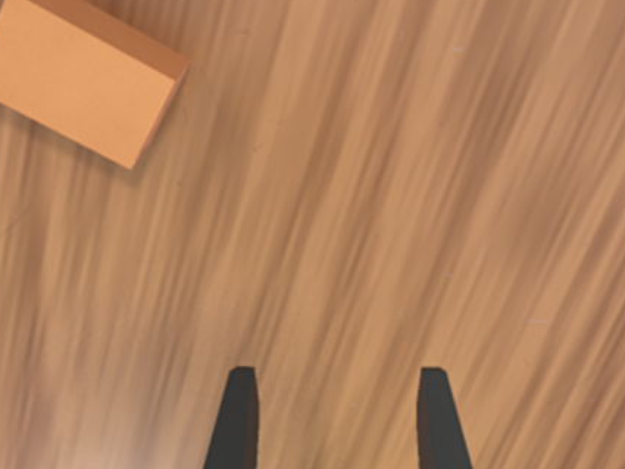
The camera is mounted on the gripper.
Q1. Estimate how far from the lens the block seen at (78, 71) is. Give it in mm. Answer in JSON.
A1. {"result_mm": 209}

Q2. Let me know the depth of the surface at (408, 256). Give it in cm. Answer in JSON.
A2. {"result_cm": 25.7}

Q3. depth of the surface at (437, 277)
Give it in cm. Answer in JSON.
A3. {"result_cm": 26.0}

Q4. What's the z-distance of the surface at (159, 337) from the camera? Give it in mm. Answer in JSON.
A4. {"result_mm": 271}

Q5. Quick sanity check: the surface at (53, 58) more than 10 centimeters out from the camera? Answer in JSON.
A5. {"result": true}

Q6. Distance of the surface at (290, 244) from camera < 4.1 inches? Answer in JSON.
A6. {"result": false}

